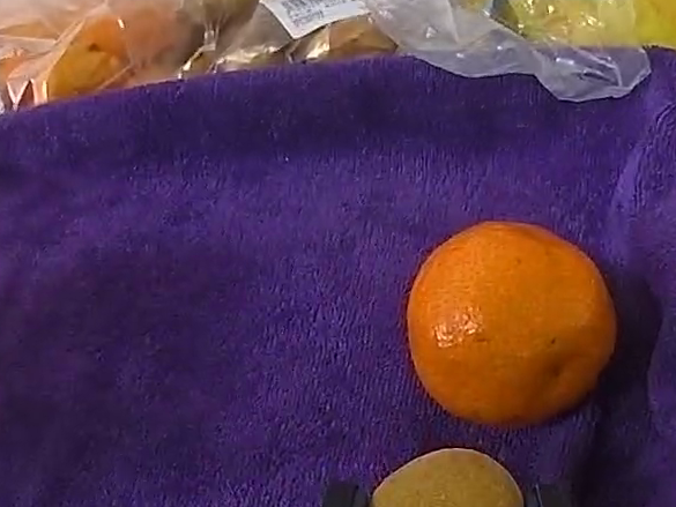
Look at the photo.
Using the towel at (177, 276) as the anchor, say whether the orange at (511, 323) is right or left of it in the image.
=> right
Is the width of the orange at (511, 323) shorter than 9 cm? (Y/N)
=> Y
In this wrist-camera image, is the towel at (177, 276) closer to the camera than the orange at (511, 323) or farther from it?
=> farther
